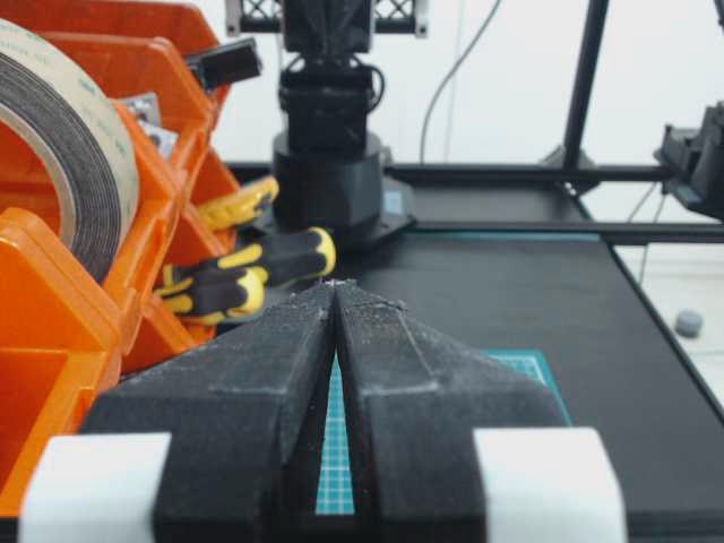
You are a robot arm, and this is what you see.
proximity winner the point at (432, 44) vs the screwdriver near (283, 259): The screwdriver near (283, 259)
